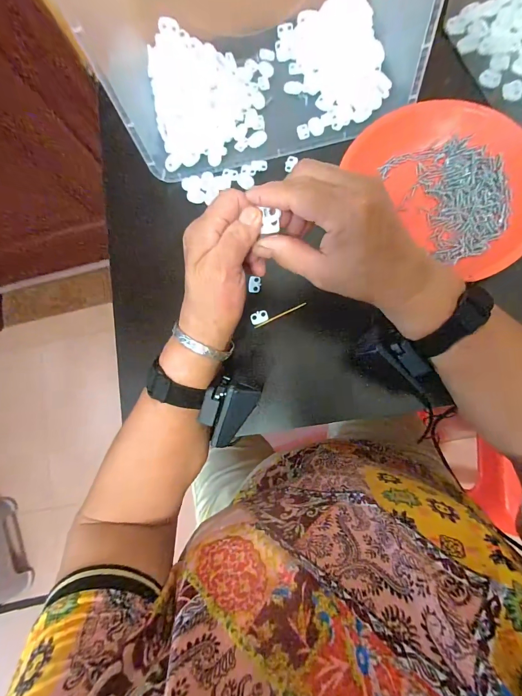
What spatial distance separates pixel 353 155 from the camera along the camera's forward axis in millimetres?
335

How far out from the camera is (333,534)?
23.6 centimetres

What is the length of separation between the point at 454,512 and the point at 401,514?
0.042 m

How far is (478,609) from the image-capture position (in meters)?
0.174

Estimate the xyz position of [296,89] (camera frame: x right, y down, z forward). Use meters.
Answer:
(0.042, -0.306, 0.372)

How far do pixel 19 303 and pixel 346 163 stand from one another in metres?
1.357

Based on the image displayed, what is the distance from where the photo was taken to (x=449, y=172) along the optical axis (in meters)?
0.332

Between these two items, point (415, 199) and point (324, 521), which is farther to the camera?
point (415, 199)

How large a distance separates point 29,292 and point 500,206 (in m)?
1.460

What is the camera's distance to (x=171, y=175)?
37.9 centimetres

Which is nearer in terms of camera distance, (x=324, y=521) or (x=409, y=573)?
(x=409, y=573)

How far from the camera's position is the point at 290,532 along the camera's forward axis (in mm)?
246

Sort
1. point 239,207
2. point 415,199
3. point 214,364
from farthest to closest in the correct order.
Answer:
point 415,199, point 214,364, point 239,207

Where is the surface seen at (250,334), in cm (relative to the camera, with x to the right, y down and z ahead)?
(-1.2, -1.5, 34.5)

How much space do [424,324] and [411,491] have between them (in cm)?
13.8

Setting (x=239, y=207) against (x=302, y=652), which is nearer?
(x=302, y=652)

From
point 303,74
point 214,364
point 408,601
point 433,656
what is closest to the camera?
point 433,656

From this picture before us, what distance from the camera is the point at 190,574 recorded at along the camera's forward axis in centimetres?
22.9

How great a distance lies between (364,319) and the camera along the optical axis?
32.8 cm

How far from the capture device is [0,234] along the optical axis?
120.5 centimetres

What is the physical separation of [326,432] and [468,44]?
584 millimetres

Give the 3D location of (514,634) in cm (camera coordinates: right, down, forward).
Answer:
(12.5, 14.1, 15.5)

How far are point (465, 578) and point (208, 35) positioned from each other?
60.4 cm
